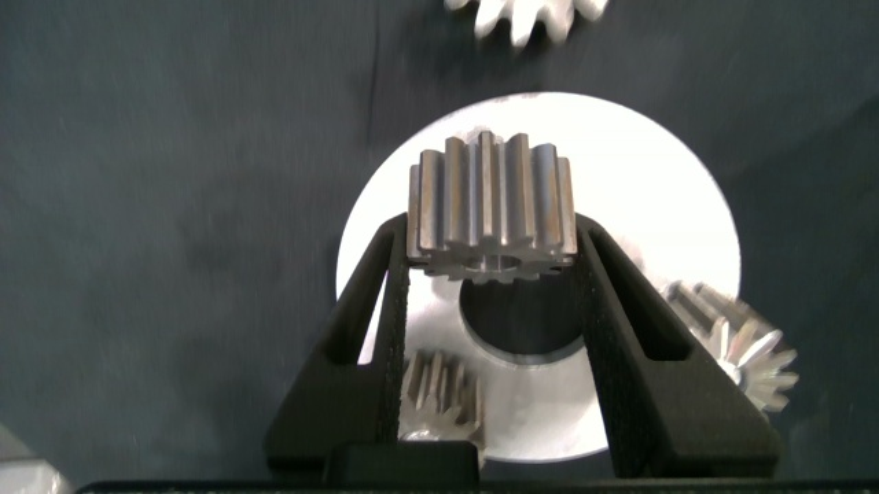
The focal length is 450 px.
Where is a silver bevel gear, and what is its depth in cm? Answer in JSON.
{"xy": [492, 225], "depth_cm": 9.9}
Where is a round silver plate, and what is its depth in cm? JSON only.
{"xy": [646, 187], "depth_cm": 13.4}
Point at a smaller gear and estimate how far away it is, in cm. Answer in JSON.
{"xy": [441, 406], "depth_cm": 14.8}
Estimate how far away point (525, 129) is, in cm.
13.7
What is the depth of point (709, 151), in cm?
14.1
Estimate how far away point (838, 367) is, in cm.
16.1
